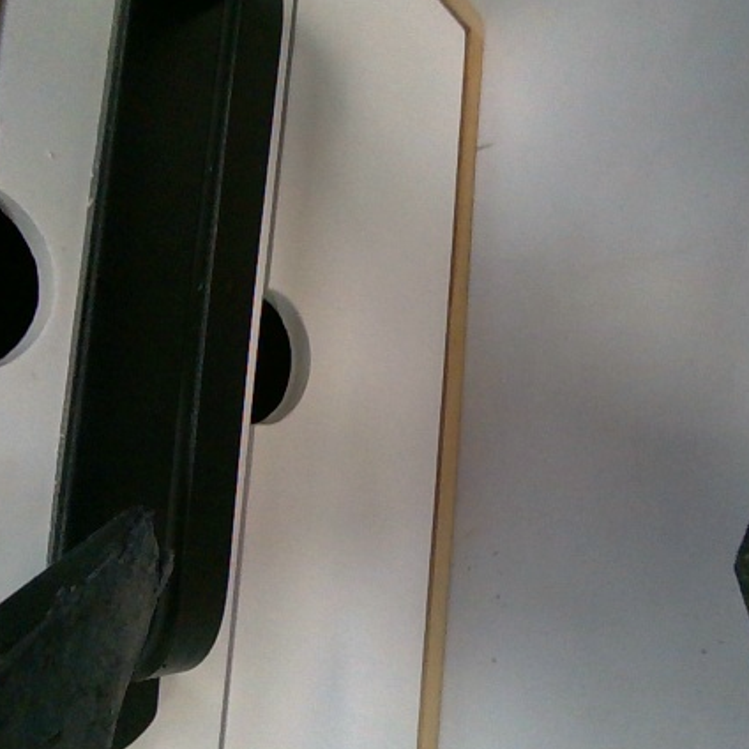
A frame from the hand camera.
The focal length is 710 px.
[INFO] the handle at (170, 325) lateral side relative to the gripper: left
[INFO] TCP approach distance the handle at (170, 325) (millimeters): 57
